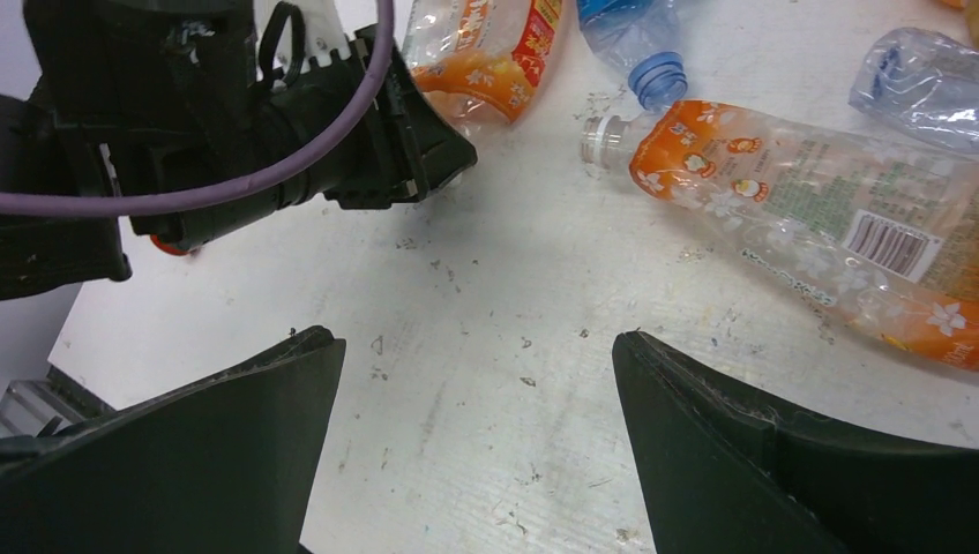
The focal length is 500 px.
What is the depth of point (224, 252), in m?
0.489
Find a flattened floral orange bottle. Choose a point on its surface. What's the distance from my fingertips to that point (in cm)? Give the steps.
Where the fingertips would meet: pixel (475, 337), depth ≈ 14.9 cm
Flattened floral orange bottle: pixel (808, 221), depth ≈ 22.4 cm
Forward = object depth - fingertip depth = 22.4 - 14.9 = 7.5 cm
Right of the fingertips ≈ 14.9 cm
Down from the fingertips ≈ -4.3 cm
Distance = √(forward² + right² + down²) = √(7.5² + 14.9² + (-4.3)²) = 17.2 cm
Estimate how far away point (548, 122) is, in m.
0.357
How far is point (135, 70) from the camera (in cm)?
17.6
